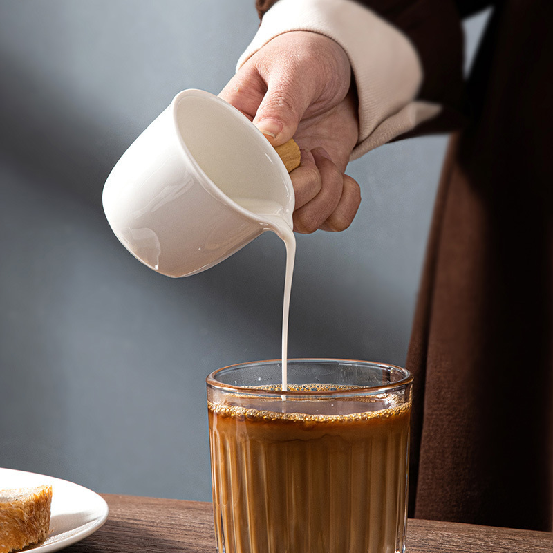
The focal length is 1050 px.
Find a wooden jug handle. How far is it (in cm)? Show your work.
Pixel: (289, 154)
Edges: (287, 142), (292, 170)
Size in pixels = √((292 - 287)² + (170 - 142)²) = 28 px
Real size ≈ 1.4 cm
Depth = focal length · real size / size in pixels = 1050 · 1.4 / 28 = 52.5 cm
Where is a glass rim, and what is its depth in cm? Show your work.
Pixel: (309, 392)
Edges: (205, 380), (413, 376)
Size in pixels = √((413 - 205)² + (380 - 376)²) = 208 px
Real size ≈ 8.0 cm
Depth = focal length · real size / size in pixels = 1050 · 8.0 / 208 = 40.4 cm
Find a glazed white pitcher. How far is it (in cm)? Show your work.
Pixel: (196, 186)
Edges: (120, 240), (265, 138)
Size in pixels = √((265 - 120)² + (240 - 138)²) = 177 px
Real size ≈ 7.5 cm
Depth = focal length · real size / size in pixels = 1050 · 7.5 / 177 = 44.5 cm
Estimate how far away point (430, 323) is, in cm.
68.8
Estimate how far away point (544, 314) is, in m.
0.67
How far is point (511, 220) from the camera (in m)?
0.68
